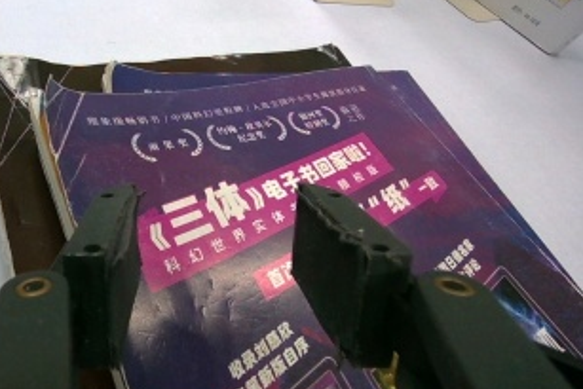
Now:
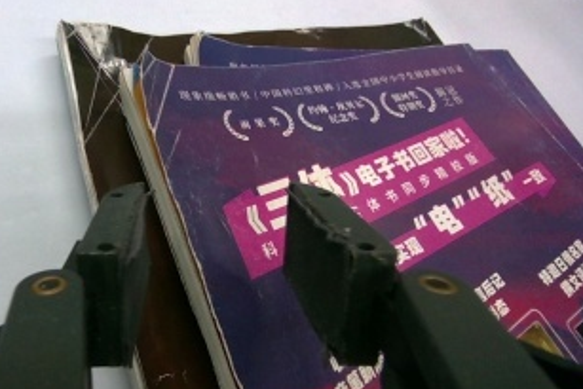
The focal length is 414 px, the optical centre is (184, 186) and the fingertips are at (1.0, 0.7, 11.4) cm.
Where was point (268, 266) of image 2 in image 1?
[169, 281]
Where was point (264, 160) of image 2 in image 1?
[171, 179]
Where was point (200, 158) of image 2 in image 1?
[104, 180]
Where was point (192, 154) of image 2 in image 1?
[96, 177]
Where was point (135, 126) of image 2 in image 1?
[43, 152]
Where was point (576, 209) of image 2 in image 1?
[465, 211]
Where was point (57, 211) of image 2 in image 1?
out of view
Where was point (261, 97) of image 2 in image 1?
[171, 120]
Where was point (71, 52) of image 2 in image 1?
out of view
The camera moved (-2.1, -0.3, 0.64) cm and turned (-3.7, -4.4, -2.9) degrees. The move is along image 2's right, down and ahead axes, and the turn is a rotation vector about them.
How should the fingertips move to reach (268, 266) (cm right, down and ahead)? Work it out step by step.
In image 1: (169, 281)
Lens distortion: small
Corrected for the turn = (169, 281) rotated by (3.7, 4.4, 2.9) degrees = (197, 253)
Parallax in x = 197 - 268 = -71 px
Pixels from centre = 197 - 184 = 13 px
Depth = (focal length * move right - pixels from centre * move ahead) / parallax = (414 * (-2.1) - 13 * 0.64) / (-71) = (-869.4 - 8.32) / (-71) = -877.72 / (-71) = 12.4 cm
Right of the camera = (x - centre x) * depth / focal length = (268 - 184) * 12.4 / 414 = 2.5 cm
Down from the camera = (y - centre y) * depth / focal length = (266 - 186) * 12.4 / 414 = 2.4 cm
From the fingertips = (right, down, depth) - fingertips = (2.5, 2.4, 12.4) - (1.0, 0.7, 11.4) = (1.5, 1.7, 1.0) cm
Between the fingers? no
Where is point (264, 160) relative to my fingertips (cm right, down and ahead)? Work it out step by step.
In image 1: (171, 179)
Lens distortion: small
Corrected for the turn = (171, 179) rotated by (3.7, 4.4, 2.9) degrees = (204, 152)
Parallax in x = 204 - 264 = -60 px
Pixels from centre = 204 - 184 = 20 px
Depth = (focal length * move right - pixels from centre * move ahead) / parallax = (414 * (-2.1) - 20 * 0.64) / (-60) = (-869.4 - 12.8) / (-60) = -882.2 / (-60) = 14.7 cm
Right of the camera = (x - centre x) * depth / focal length = (264 - 184) * 14.7 / 414 = 2.8 cm
Down from the camera = (y - centre y) * depth / focal length = (160 - 186) * 14.7 / 414 = -0.9 cm
From the fingertips = (right, down, depth) - fingertips = (2.8, -0.9, 14.7) - (1.0, 0.7, 11.4) = (1.8, -1.6, 3.3) cm
Between the fingers? no
